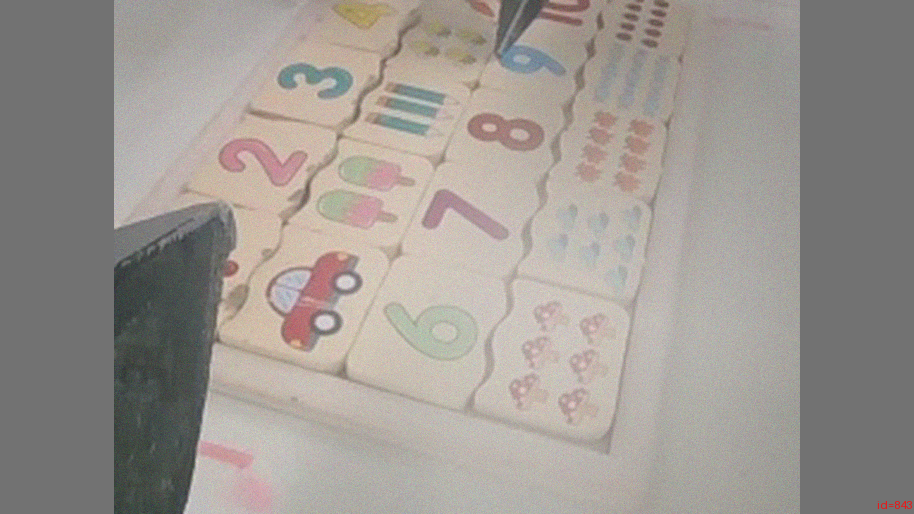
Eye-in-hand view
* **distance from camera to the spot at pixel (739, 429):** 206 mm
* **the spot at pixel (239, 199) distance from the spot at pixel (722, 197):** 128 mm
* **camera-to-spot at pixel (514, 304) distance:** 219 mm
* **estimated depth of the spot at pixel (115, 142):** 250 mm
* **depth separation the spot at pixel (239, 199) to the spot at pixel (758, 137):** 42 mm
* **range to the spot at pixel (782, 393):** 213 mm
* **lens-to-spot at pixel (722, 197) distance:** 258 mm
